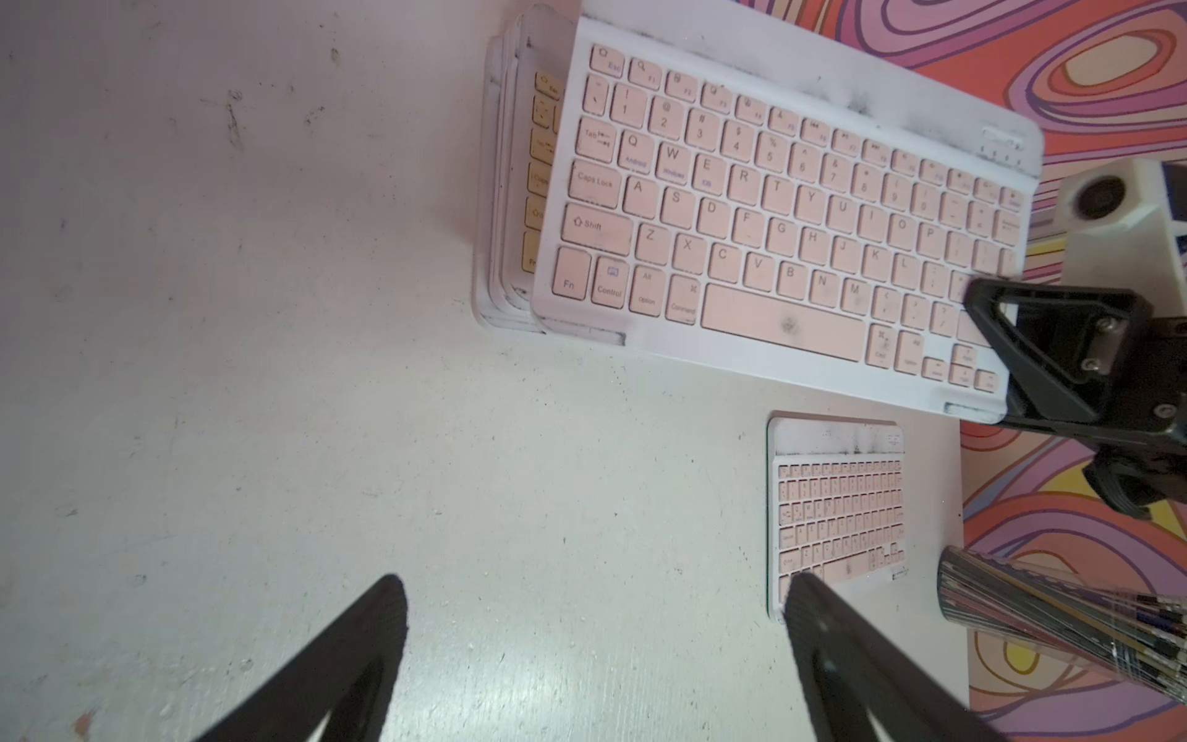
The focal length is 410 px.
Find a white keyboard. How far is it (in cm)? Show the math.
Location: (764, 235)
Edges: (759, 375), (827, 40)
Apparent span = sqrt((827 - 759)**2 + (375 - 40)**2) = 342 px
Physical span ~ 14.5 cm
Distance = focal length * physical span / apparent span = 410 * 14.5 / 342 = 17.4 cm
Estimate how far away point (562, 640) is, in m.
0.224
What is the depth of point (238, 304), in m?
0.159
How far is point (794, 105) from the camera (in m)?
0.186
